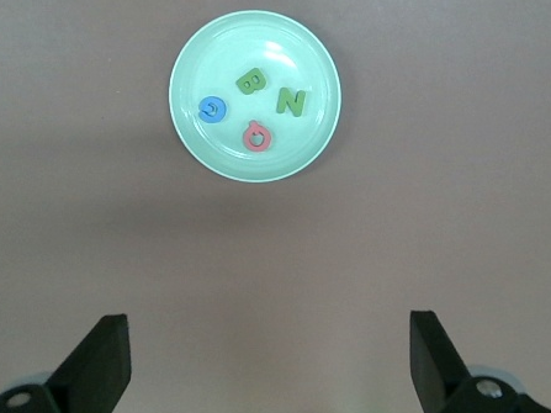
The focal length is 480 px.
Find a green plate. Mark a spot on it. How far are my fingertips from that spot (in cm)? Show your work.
Where the fingertips would meet: pixel (269, 321), depth ~ 16.4 cm
Green plate: pixel (255, 36), depth ~ 55.8 cm
Ahead = object depth - fingertip depth = 55.8 - 16.4 = 39.4 cm
Right of the fingertips ~ -4.2 cm
Down from the fingertips ~ -19.0 cm
Total distance = sqrt(ahead**2 + right**2 + down**2) = sqrt(39.4**2 + (-4.2)**2 + (-19.0)**2) = 43.9 cm
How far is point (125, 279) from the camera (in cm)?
62.0
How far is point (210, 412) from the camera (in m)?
0.654
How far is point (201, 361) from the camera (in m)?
0.640
